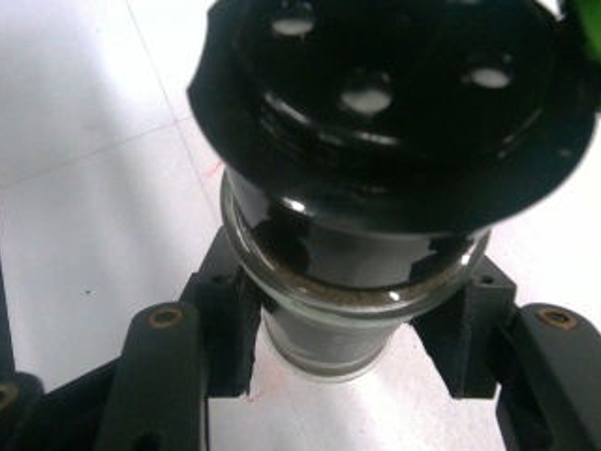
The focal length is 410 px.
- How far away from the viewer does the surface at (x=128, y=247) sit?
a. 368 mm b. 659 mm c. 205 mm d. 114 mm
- c
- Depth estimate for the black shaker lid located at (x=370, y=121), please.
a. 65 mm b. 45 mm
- b
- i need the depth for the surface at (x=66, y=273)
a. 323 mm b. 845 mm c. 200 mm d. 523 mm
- c
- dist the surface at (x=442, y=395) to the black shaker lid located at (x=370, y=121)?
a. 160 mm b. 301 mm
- a
